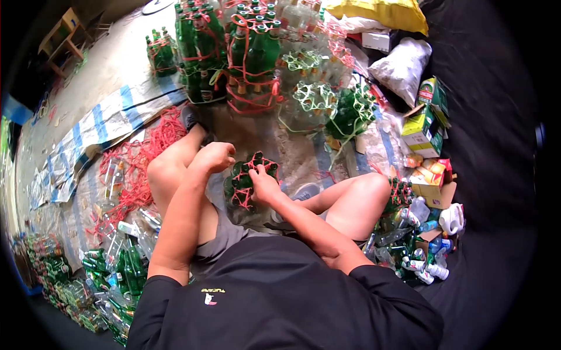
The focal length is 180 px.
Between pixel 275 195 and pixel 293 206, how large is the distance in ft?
0.227

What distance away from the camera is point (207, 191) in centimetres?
83.2

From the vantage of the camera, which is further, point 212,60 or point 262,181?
point 212,60

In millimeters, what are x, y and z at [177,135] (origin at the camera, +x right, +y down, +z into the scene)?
(-496, -171, 831)

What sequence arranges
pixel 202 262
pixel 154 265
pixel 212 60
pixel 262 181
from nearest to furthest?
pixel 154 265 < pixel 202 262 < pixel 262 181 < pixel 212 60

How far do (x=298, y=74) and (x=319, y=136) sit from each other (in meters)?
0.355

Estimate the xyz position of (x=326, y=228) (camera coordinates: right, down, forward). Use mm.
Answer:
(130, 148, 407)

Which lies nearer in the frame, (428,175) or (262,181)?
(262,181)

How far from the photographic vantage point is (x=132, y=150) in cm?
79.3

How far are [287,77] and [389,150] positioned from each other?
32.07 inches

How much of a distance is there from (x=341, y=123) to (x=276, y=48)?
514 millimetres

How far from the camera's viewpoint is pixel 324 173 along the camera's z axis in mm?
956

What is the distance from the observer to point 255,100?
81.9 centimetres

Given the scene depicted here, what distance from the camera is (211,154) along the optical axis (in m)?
0.412

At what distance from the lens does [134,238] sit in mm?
715

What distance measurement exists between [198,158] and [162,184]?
0.359 feet

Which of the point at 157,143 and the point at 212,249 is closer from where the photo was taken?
the point at 212,249

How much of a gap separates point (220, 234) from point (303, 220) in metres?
0.220

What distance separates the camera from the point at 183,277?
29.8cm

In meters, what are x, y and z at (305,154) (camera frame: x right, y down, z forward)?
(0.171, -0.070, 0.937)

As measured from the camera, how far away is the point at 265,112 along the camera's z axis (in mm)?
905

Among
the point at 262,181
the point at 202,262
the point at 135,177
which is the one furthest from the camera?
the point at 135,177

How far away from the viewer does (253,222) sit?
852 mm
